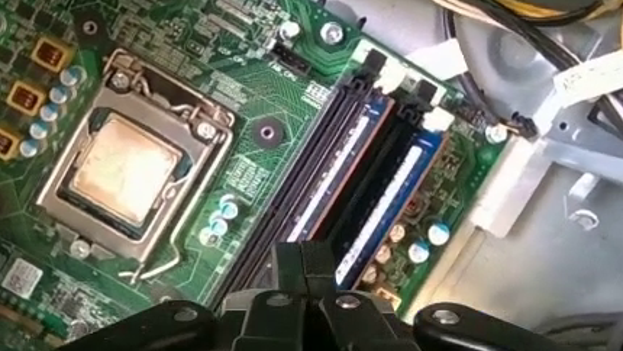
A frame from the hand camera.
the CPU socket width (real): 5.0 centimeters.
